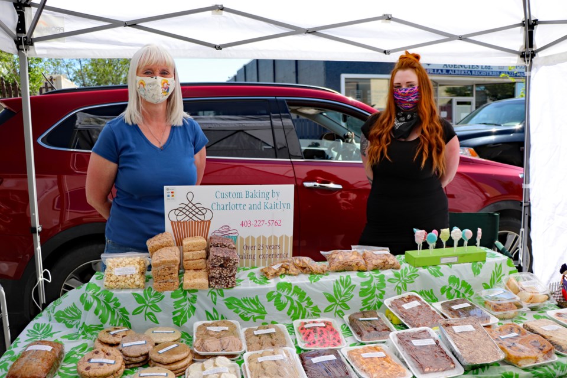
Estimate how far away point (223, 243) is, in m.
2.311
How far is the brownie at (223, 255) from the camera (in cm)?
218.8
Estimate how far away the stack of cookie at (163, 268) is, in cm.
217.2
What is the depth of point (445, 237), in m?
2.586
